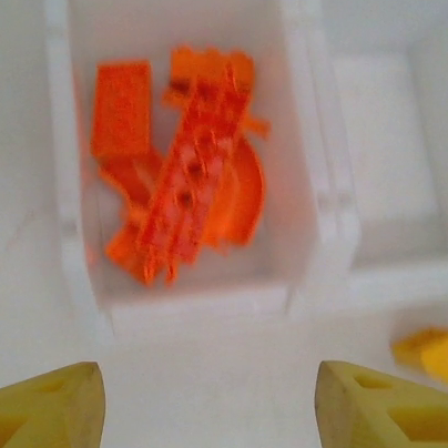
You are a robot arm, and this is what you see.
(1) Shove the red-orange lego @ 121,109 away from the yellow lego @ 441,353: does it go left or right in this picture?
Solution: left
(2) Using the usual image convention with the origin at the top-left corner, which has a smaller row index: the red-orange lego @ 121,109 or the yellow lego @ 441,353?
Solution: the red-orange lego
(3) Scanning this photo from top to bottom, which of the red-orange lego @ 121,109 or the yellow lego @ 441,353 do you reach last?
Solution: the yellow lego
(4) Would it be a mistake to describe the red-orange lego @ 121,109 as being to the left of the yellow lego @ 441,353 in this photo?
Solution: no
